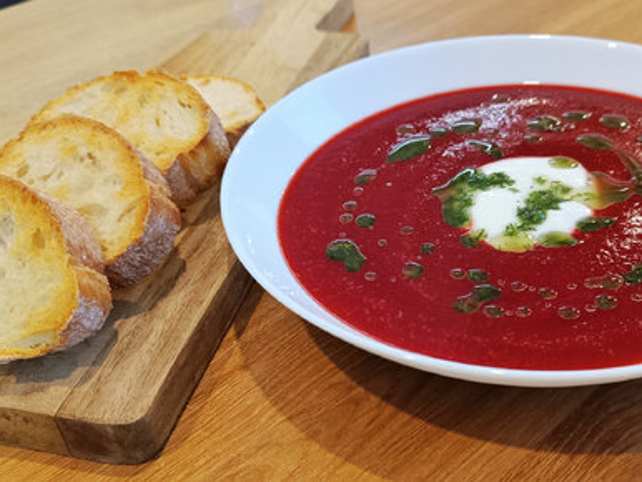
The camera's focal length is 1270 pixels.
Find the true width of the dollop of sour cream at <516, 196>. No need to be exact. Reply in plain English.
The real width of the dollop of sour cream at <516, 196> is roughly 2 inches.
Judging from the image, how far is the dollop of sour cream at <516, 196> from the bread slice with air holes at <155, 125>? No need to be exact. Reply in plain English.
Between the dollop of sour cream at <516, 196> and the bread slice with air holes at <155, 125>, the distance is 7 inches.
